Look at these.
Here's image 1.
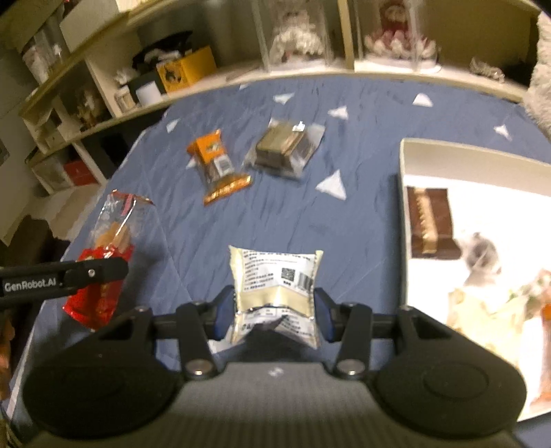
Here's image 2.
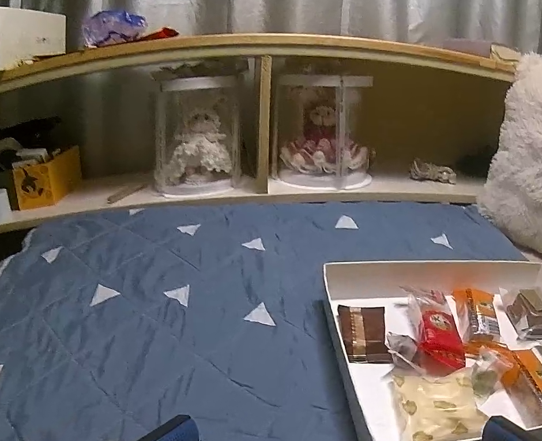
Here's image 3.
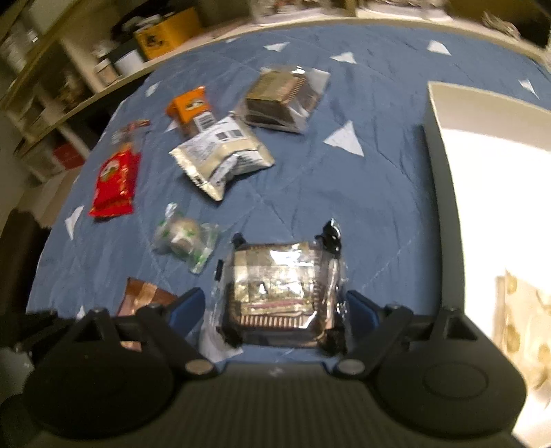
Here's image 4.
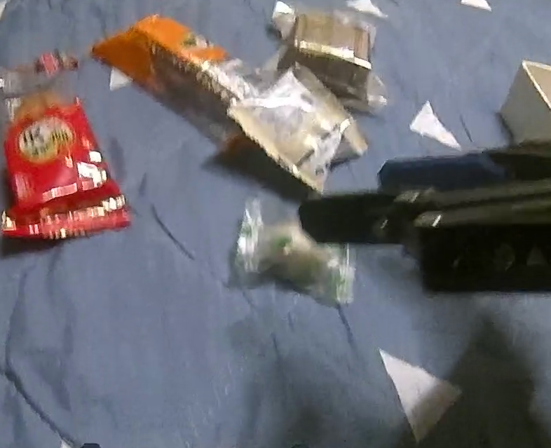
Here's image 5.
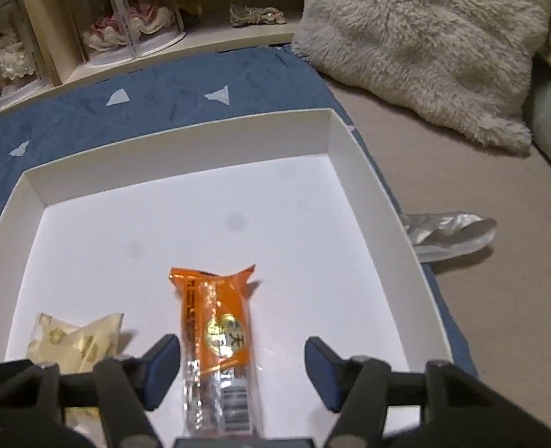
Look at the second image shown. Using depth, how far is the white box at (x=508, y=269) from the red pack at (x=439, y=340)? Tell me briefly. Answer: roughly 21.2 cm
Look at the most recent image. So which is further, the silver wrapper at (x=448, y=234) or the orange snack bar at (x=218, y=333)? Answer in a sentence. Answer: I'd go with the silver wrapper.
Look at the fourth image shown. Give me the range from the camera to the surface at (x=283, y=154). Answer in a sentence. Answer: The depth is 27.3 cm.
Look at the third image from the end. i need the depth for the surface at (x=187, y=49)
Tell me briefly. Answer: 43.7 cm.
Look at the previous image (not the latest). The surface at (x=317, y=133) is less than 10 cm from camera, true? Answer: no
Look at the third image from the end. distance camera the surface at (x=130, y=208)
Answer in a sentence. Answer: It's roughly 23.0 cm from the lens.
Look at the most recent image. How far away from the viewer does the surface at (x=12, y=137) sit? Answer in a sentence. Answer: It's roughly 41.8 cm from the lens.
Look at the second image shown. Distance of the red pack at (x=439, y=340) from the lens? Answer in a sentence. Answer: I'd say 39.8 cm.
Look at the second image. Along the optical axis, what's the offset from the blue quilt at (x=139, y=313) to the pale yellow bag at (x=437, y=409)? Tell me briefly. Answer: Close to -16.1 cm.
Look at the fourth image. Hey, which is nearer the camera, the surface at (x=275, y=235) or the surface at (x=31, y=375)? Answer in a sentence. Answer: The surface at (x=31, y=375) is closest.
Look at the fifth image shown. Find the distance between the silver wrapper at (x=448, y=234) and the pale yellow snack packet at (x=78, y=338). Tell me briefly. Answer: Straight line: 30.0 cm.
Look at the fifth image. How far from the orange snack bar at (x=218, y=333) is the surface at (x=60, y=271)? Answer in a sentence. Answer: It comes to 17.6 cm.
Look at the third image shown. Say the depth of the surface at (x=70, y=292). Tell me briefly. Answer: Maybe 20.2 cm.
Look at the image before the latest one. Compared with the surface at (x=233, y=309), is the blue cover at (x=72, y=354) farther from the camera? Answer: no
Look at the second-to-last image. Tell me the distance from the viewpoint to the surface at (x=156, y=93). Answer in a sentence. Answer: I'd estimate 31.5 cm.
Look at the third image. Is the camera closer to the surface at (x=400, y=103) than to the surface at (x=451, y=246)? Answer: no
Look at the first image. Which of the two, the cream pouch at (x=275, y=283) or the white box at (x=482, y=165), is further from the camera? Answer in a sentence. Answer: The farther one is the white box.
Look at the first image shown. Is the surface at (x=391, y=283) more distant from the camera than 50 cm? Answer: no
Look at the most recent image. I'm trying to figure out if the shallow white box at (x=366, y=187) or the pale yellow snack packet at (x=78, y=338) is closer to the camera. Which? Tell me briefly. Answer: The pale yellow snack packet, I think.
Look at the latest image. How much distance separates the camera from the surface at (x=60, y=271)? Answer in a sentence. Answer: Its depth is about 27.0 cm.
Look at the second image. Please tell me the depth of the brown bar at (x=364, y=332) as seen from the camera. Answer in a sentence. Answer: It's 44.2 cm away.
